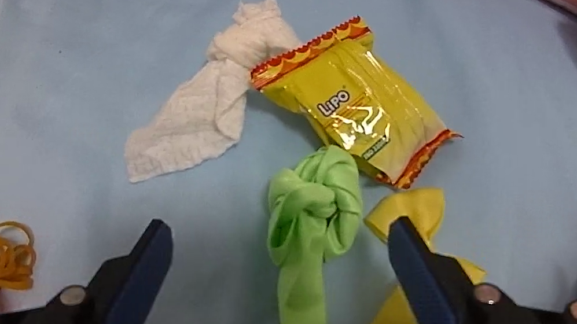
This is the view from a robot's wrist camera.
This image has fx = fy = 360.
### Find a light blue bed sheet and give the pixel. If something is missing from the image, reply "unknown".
x=103, y=18

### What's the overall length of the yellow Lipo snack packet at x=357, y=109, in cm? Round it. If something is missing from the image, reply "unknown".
Approximately 8 centimeters.

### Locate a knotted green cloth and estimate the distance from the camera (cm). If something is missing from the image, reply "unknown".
x=315, y=213, 12 centimeters

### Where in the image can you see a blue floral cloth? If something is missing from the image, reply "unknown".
unknown

